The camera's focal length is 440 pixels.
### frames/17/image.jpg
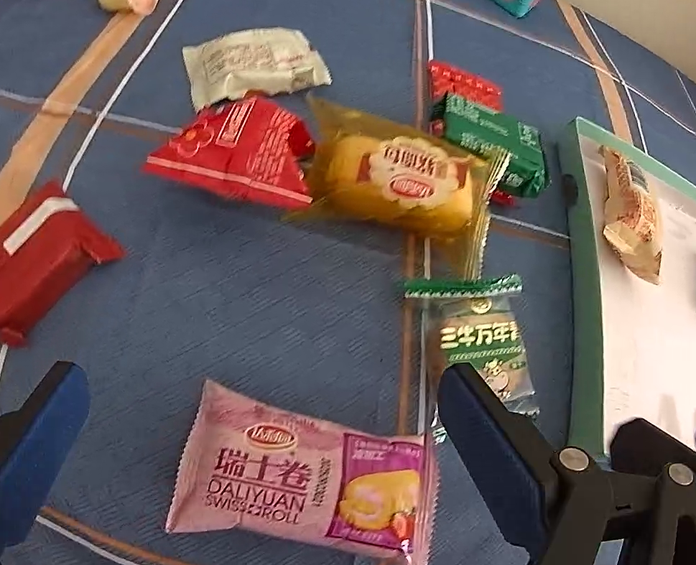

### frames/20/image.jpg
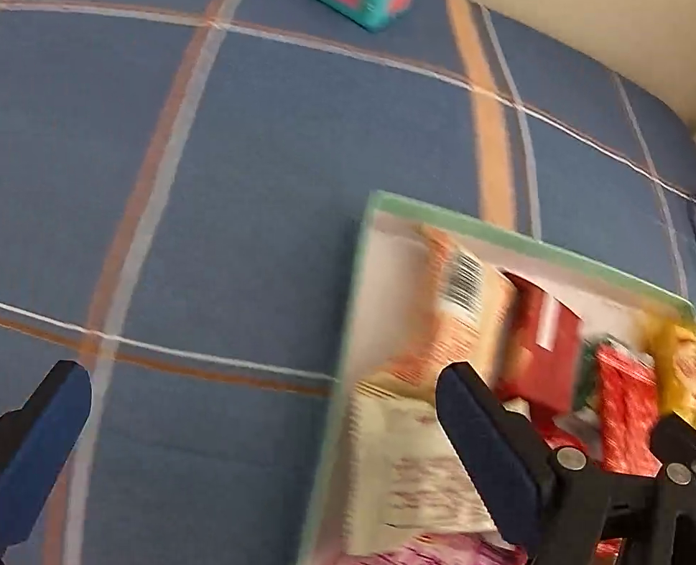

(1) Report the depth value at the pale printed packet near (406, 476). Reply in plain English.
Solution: It's roughly 6.2 inches from the lens.
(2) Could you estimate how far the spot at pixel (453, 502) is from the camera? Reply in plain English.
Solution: It's 6.1 inches away.
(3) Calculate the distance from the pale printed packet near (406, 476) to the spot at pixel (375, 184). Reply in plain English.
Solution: Looks like 6.4 inches.
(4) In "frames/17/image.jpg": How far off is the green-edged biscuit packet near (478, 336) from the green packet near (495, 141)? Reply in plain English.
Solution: Estimated: 4.3 inches.
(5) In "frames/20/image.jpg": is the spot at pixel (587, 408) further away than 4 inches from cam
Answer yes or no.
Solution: yes
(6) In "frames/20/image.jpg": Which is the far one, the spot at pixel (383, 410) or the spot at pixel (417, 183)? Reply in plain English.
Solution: The spot at pixel (417, 183) is further away.
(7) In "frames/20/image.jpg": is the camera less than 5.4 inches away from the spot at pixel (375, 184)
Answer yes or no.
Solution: no
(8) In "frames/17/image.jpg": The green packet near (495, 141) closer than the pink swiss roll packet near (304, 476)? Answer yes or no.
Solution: no
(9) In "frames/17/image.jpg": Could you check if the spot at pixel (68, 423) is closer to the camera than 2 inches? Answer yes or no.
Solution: no
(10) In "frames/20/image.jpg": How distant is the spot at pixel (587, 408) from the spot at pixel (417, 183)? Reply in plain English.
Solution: roughly 6.6 inches
